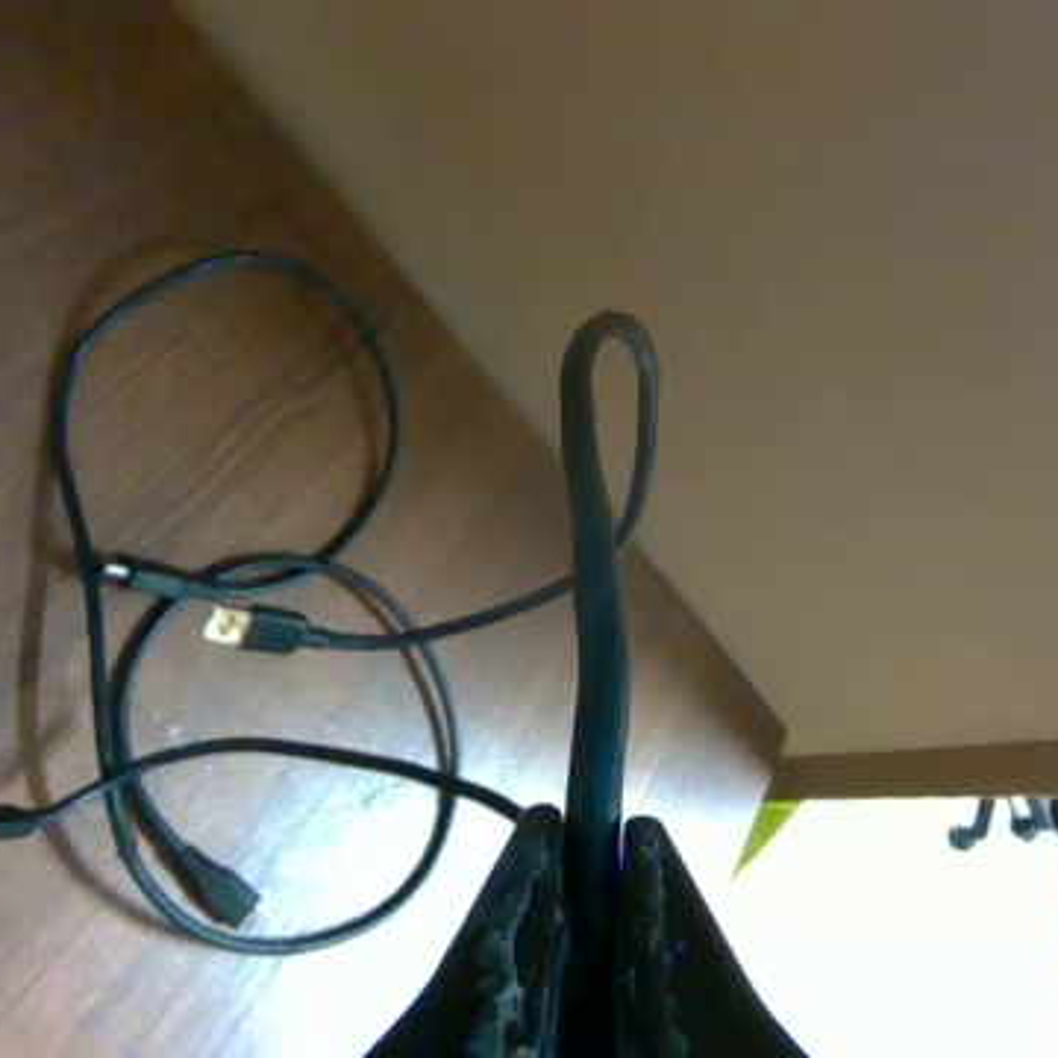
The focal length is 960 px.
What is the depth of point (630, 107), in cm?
42.9
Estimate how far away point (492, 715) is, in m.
0.509
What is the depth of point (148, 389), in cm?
42.5
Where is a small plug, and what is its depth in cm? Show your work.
Location: (216, 886)
Opposite edges: (180, 852), (247, 918)
Size in the image = √((247 − 180)² + (918 − 852)²) = 94 px
Actual size ≈ 4.0 cm
Distance from the camera = focal length × actual size / size in the image = 960 × 4.0 / 94 = 40.9 cm
